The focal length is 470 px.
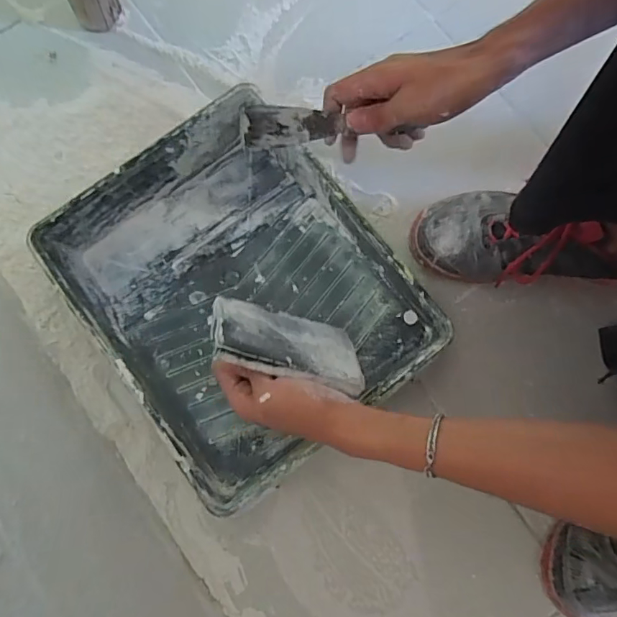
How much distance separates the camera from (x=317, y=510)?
0.476 m

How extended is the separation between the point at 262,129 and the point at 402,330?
0.766ft

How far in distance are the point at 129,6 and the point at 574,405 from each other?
0.702 m

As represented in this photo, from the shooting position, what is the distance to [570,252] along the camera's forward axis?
45.6 centimetres

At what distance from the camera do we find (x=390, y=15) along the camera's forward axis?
0.608 meters

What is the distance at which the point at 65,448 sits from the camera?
412 millimetres

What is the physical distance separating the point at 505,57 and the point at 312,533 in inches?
17.90

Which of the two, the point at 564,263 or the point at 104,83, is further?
the point at 104,83

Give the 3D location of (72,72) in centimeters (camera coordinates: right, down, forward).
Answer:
(-28.8, -28.9, 57.2)

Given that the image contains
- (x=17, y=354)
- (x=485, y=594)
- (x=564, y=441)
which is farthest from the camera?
(x=485, y=594)

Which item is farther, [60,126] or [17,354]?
[60,126]

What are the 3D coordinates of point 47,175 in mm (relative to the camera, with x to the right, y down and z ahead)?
(-305, -155, 548)

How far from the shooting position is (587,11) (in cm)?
33.3

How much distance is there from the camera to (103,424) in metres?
0.480

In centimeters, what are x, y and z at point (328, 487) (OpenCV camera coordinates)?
(2.1, 18.7, 48.9)

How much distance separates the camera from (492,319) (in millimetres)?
519

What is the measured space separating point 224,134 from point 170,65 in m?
0.144

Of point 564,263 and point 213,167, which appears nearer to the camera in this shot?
point 564,263

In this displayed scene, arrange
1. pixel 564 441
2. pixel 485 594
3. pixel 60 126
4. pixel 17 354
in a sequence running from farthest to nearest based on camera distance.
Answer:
1. pixel 60 126
2. pixel 485 594
3. pixel 17 354
4. pixel 564 441

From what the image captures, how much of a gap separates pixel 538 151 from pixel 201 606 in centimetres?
59.7

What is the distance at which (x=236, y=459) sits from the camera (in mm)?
448

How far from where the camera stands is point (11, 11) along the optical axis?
1.942 ft

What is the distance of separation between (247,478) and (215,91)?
1.476 ft
